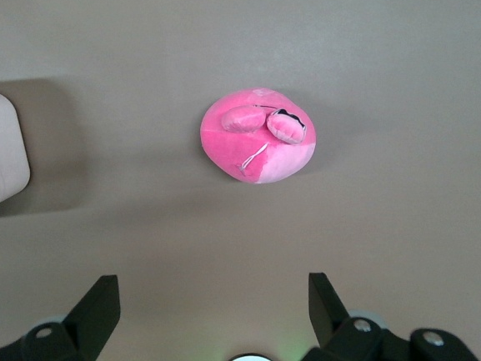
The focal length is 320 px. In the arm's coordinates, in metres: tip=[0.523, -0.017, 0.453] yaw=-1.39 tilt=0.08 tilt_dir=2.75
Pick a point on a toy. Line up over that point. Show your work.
Toy: pixel (258, 134)
Going straight down, the gripper lands at: (235, 161)
Gap right in the image ≈ 0.032 m
Gap up in the image ≈ 0.044 m
Image right, in the arm's axes = (cos(yaw), sin(yaw)) = (cos(-1.39), sin(-1.39)) = (0.180, -0.984)
Image up, in the arm's axes = (-sin(yaw), cos(yaw)) = (0.984, 0.180)
Move = gap right * image right + gap up * image up = 0.032 * (0.180, -0.984) + 0.044 * (0.984, 0.180) = (0.049, -0.024) m
Goal = tip + move = (0.523, -0.017) + (0.049, -0.024) = (0.572, -0.041) m
Distance to move = sqrt(0.049^2 + (-0.024)^2) = 0.055 m
Already lined up (within 0.02 m)? 0.055 >= 0.02, so no
